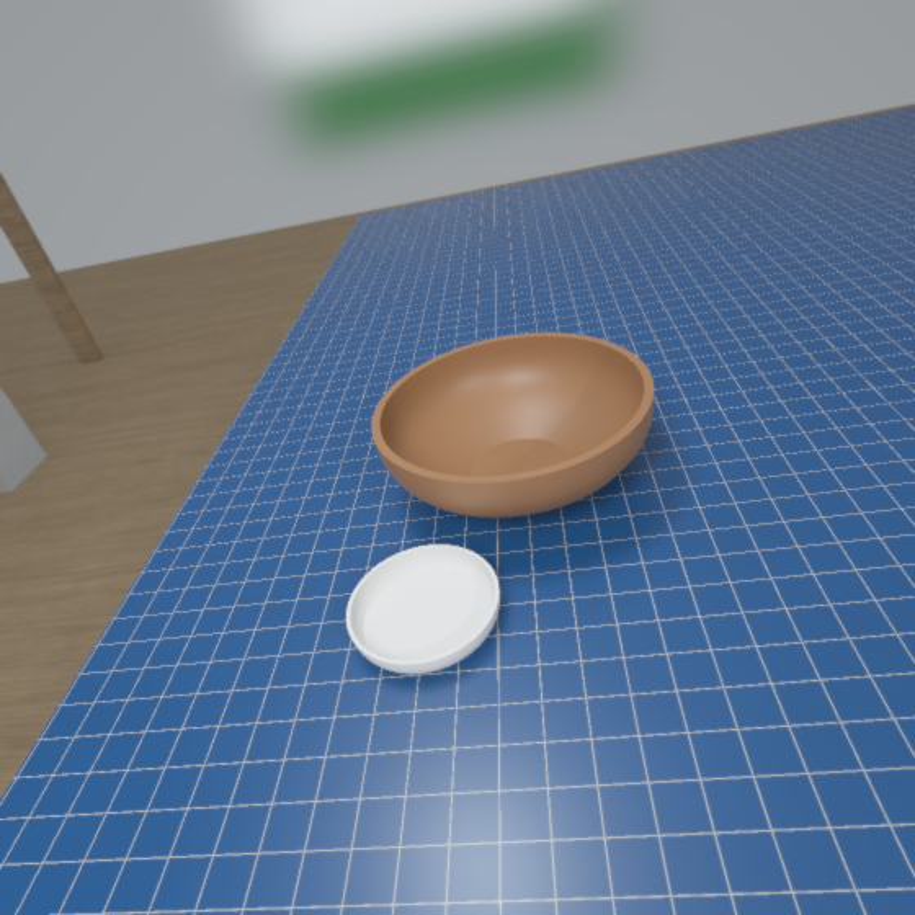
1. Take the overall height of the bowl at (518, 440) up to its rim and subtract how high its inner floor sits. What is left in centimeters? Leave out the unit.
5.0
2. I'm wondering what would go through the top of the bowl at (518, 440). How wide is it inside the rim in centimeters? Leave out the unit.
14.8
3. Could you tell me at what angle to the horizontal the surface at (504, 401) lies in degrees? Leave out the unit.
36
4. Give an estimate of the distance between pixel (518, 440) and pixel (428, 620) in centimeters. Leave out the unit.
14.9
